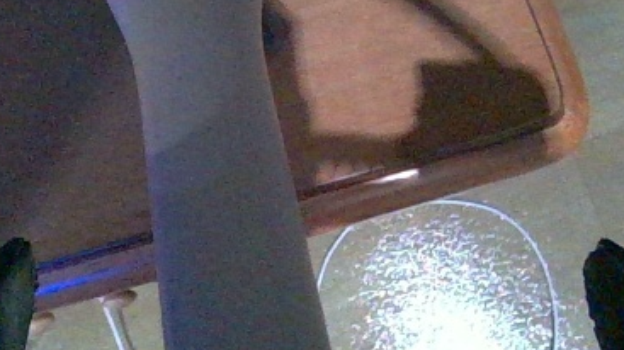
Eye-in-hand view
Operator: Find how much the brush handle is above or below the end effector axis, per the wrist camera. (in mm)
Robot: 4 mm down
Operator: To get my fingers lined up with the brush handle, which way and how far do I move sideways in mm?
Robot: 10 mm to the left
